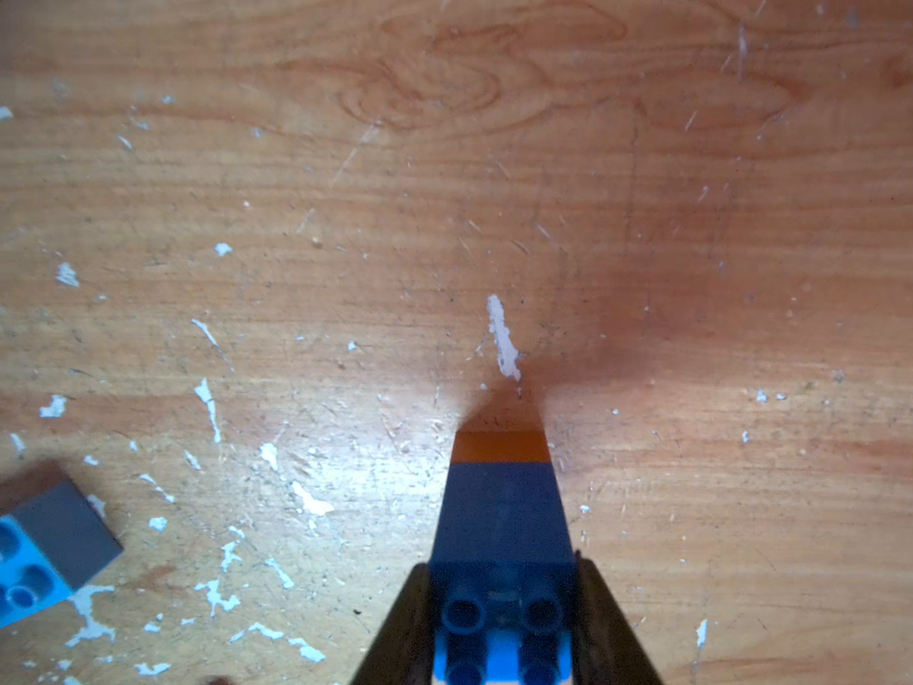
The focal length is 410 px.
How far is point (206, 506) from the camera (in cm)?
13.6
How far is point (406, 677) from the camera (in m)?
0.066
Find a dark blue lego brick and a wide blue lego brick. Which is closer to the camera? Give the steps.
Dark blue lego brick: pixel (501, 553), depth ≈ 8.2 cm
Wide blue lego brick: pixel (28, 558), depth ≈ 12.6 cm
Compare the depths: 8.2 < 12.6
Closer to the camera: dark blue lego brick
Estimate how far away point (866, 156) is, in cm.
11.1
